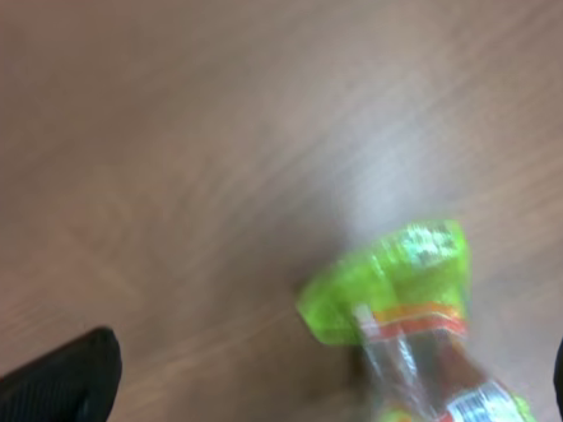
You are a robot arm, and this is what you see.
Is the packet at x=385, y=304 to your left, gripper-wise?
no
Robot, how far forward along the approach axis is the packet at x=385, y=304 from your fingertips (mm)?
180mm
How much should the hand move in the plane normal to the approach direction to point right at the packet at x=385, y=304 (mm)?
right: 41mm, down: 134mm
